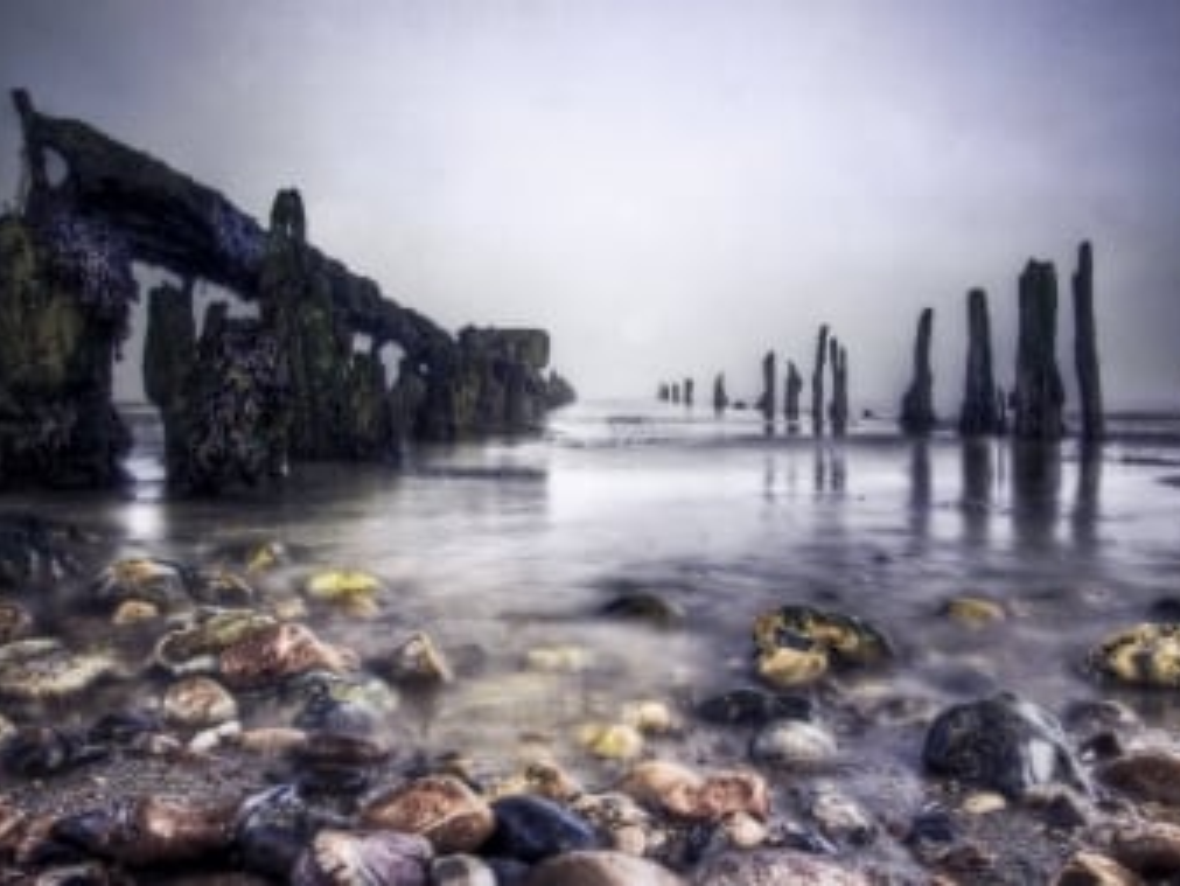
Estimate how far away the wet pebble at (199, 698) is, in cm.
313.3
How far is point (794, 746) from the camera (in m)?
2.865
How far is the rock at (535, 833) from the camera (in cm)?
222.5
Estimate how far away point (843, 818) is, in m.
2.393
